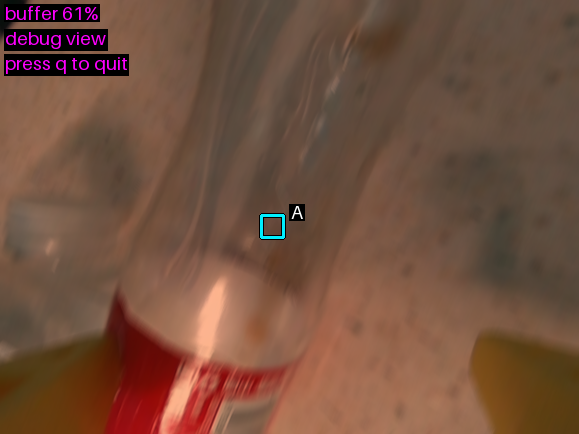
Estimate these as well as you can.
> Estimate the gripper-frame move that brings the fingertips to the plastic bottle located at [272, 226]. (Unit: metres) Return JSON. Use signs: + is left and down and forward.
{"left_m": 0.009, "down_m": -0.009, "forward_m": 0.055}
